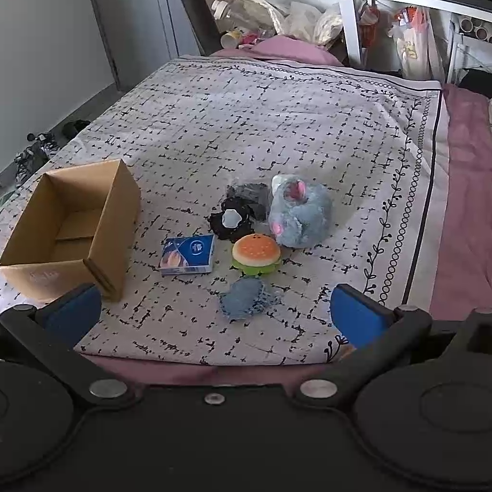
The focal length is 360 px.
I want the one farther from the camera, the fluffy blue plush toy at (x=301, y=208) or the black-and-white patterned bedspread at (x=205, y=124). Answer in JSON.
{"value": "black-and-white patterned bedspread"}
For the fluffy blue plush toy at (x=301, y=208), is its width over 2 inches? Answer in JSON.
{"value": true}
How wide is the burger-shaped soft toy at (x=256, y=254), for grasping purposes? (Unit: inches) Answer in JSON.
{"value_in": 2.3}
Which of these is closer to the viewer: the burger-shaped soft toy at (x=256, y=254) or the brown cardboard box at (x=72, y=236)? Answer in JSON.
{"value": "burger-shaped soft toy"}
